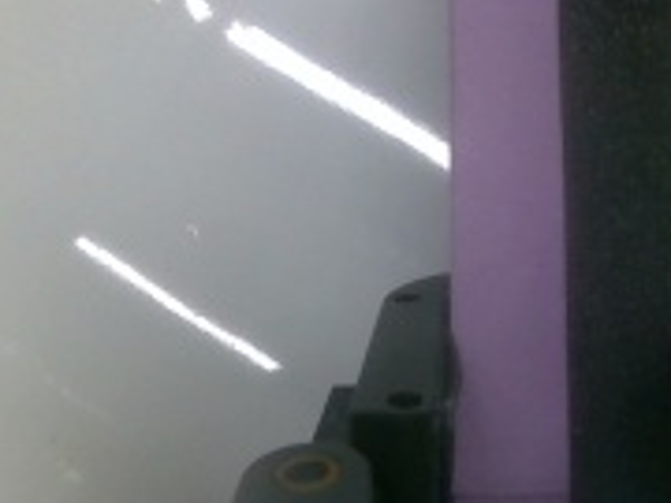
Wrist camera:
depth check: point (210,87) beyond point (631,393)? Answer yes or no.
=> yes
Straight-line distance, point (229,184) to point (95,61) in millimeters?
=> 35 millimetres
Which has the lower depth value, point (229,184) or point (661,158)?
=> point (661,158)
Does point (117,452) appear deeper in the image than point (505,318)? Answer yes or no.
=> yes
